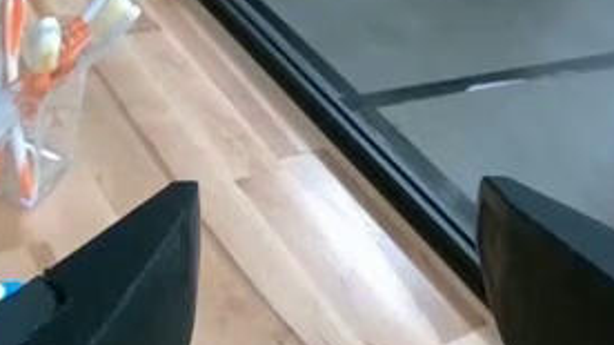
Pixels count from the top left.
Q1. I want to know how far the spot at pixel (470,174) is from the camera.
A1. Roughly 211.2 centimetres.

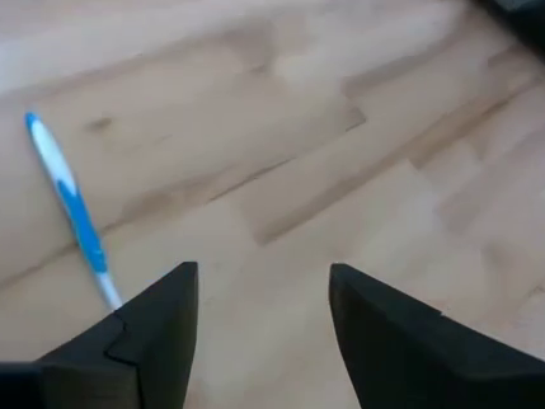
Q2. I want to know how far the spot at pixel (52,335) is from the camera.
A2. Roughly 19.5 centimetres.

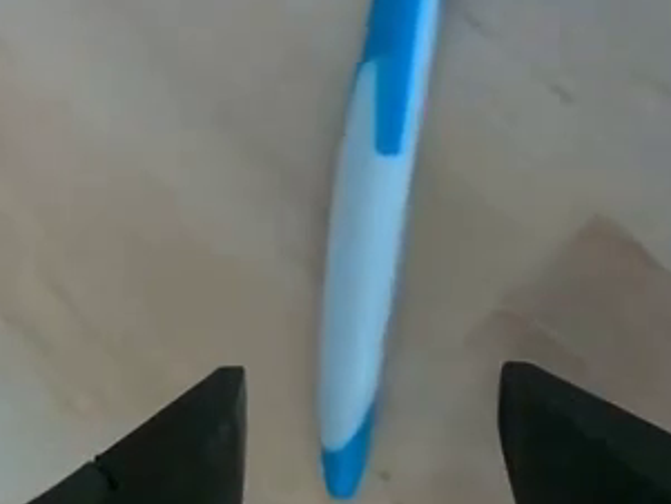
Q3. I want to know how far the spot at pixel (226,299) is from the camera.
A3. Roughly 12.3 centimetres.

